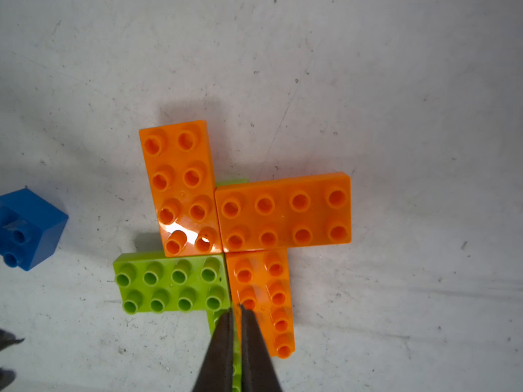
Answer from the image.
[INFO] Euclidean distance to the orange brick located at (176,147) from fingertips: 77 mm.
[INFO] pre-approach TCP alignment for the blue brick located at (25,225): 119 mm to the left and 9 mm up.
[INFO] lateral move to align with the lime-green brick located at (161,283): 44 mm to the left.
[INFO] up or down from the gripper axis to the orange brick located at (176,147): Up.
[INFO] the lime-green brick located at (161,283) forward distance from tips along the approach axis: 36 mm.
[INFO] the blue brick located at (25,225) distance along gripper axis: 49 mm.
